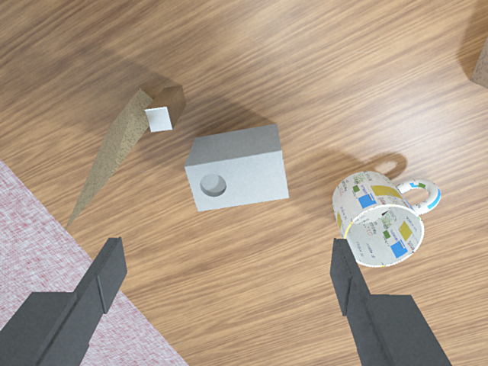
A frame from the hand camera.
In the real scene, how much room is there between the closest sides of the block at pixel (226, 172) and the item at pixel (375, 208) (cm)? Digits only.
6.3

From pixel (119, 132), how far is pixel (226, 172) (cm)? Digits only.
9.4

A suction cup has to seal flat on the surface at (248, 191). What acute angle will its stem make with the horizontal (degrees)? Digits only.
90

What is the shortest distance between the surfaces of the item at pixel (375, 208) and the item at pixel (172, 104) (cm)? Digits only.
18.0

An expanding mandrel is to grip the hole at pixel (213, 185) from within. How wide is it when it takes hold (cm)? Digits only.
2.4

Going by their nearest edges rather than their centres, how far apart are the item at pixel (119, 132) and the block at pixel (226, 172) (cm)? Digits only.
4.4

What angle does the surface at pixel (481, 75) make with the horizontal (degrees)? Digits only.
90

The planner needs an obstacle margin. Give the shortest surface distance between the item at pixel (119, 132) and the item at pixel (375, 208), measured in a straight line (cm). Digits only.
20.0

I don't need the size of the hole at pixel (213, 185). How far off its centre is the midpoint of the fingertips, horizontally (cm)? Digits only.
5.9

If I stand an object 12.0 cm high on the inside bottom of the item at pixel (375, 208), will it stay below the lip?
No.

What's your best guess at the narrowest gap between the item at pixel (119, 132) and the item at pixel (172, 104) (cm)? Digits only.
0.6

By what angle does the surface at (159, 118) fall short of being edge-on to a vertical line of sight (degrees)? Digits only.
90

